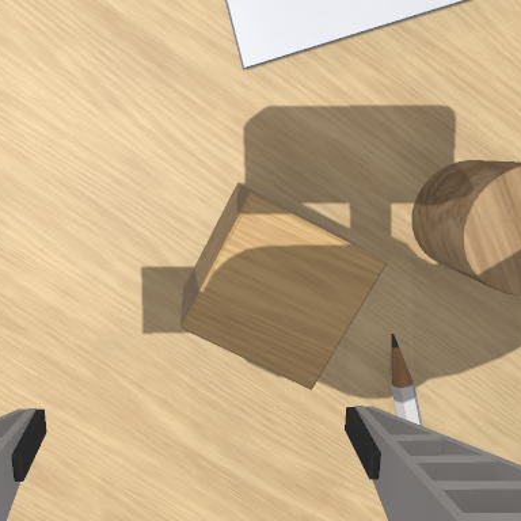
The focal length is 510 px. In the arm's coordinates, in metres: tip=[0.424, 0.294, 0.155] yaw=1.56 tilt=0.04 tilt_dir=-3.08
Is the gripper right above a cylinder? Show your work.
Cylinder: pixel (480, 223)
Spot straight below the gripper: (194, 266)
Error right in the picture ~ 0.095 m
Error up in the picture ~ 0.024 m
Picture right, in the arm's axes = (cos(yaw), sin(yaw)) = (cos(1.56), sin(1.56)) = (0.011, 1.000)
Picture up, in the arm's axes = (-sin(yaw), cos(yaw)) = (-1.000, 0.011)
Move = error right * picture right + error up * picture up = 0.095 * (0.011, 1.000) + 0.024 * (-1.000, 0.011) = (-0.023, 0.095) m
Goal = tip + move = (0.424, 0.294) + (-0.023, 0.095) = (0.401, 0.389) m
Distance to move = sqrt((-0.023)**2 + 0.095**2) = 0.098 m
Lined up (within 0.02 m)? 0.098 >= 0.02, so no
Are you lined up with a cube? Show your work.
Cube: pixel (277, 286)
Spot straight below the gripper: (194, 266)
Error right in the picture ~ 0.027 m
Error up in the picture ~ 0.004 m
Picture right, in the arm's axes = (cos(yaw), sin(yaw)) = (cos(1.56), sin(1.56)) = (0.011, 1.000)
Picture up, in the arm's axes = (-sin(yaw), cos(yaw)) = (-1.000, 0.011)
Move = error right * picture right + error up * picture up = 0.027 * (0.011, 1.000) + 0.004 * (-1.000, 0.011) = (-0.004, 0.027) m
Goal = tip + move = (0.424, 0.294) + (-0.004, 0.027) = (0.420, 0.321) m
Distance to move = sqrt((-0.004)**2 + 0.027**2) = 0.027 m
Lined up (within 0.02 m)? 0.027 >= 0.02, so no
